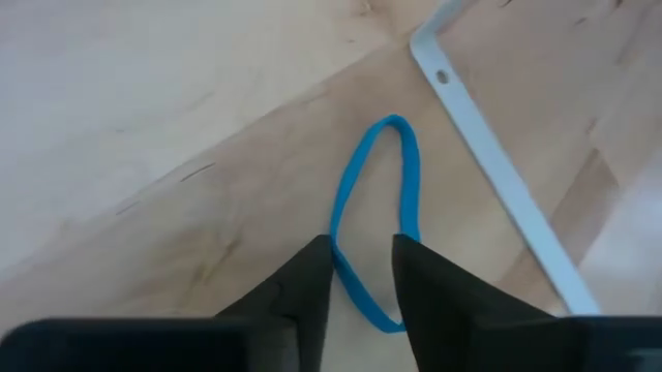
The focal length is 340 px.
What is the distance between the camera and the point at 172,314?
0.082m

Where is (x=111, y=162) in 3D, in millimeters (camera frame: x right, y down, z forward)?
(-55, -7, 83)

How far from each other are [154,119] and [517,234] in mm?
129

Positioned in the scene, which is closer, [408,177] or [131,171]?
[131,171]

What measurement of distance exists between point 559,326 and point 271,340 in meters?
0.034

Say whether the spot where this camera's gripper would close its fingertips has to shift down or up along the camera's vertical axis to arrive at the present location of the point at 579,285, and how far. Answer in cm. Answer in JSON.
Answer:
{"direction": "down", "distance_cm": 2.0}

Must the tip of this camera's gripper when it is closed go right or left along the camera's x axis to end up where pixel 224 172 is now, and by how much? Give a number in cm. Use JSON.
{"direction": "left", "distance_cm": 4.0}

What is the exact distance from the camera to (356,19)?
11.6cm

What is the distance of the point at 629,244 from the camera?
15.0 centimetres

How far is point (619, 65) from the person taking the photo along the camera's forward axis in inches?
6.72

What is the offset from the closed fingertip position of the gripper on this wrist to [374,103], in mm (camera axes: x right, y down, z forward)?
(4, -48, 4)

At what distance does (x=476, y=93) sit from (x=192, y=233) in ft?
0.374

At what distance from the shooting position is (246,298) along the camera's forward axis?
6.5 centimetres

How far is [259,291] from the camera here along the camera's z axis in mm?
67

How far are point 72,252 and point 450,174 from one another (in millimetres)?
113

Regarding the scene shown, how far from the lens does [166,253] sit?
84mm

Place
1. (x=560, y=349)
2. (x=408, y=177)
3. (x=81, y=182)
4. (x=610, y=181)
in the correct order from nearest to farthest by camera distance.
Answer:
(x=560, y=349) → (x=81, y=182) → (x=408, y=177) → (x=610, y=181)

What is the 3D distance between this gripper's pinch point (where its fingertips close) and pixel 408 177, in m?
0.028

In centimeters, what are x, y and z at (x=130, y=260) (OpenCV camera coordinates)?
(-4.9, 1.7, 8.1)

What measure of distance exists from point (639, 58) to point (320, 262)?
213 mm

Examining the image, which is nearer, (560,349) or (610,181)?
(560,349)

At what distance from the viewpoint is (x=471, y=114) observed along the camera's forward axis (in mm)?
128

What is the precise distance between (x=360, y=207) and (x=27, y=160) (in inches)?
3.34

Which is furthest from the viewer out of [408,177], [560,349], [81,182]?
[408,177]

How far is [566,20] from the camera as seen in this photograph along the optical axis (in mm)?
161

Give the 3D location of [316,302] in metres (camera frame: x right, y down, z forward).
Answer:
(-0.004, 0.025, 0.073)

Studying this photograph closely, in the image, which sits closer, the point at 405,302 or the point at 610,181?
the point at 405,302
